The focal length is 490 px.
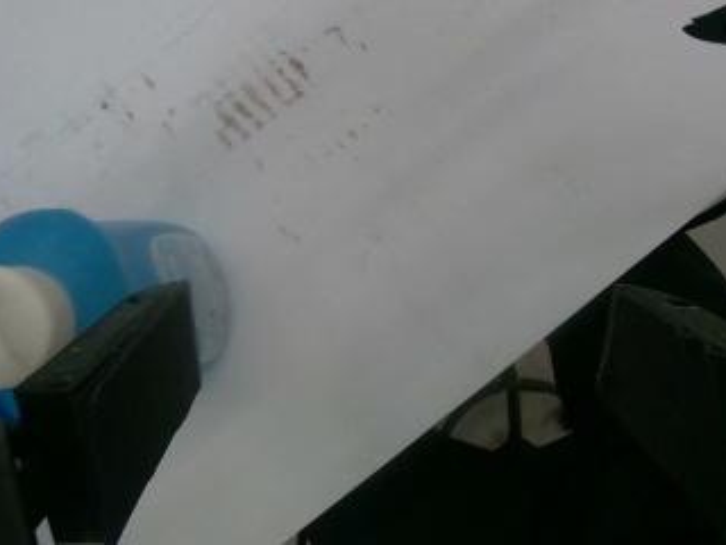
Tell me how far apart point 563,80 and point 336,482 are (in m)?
0.31

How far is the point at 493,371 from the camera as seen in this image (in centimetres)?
33.2

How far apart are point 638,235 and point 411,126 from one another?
0.558ft

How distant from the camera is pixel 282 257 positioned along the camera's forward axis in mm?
319

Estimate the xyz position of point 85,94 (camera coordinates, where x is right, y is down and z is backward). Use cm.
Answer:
(-17.6, -11.3, -30.5)

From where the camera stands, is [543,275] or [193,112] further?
[543,275]

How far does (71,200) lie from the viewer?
30.6 cm

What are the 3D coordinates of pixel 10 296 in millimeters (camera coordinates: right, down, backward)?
(-90, 6, -122)

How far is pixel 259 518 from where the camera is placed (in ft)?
1.07

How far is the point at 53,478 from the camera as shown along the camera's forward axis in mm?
62

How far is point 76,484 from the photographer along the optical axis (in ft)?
0.20

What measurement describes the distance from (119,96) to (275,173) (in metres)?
0.11

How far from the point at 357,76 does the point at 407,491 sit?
36.2cm

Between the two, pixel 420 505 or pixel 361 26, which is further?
pixel 420 505

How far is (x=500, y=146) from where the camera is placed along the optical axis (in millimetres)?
326

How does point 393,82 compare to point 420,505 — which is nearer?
point 393,82

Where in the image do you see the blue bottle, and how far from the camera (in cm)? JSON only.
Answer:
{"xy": [98, 266], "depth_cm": 15.3}

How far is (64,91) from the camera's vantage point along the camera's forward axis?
11.96 inches
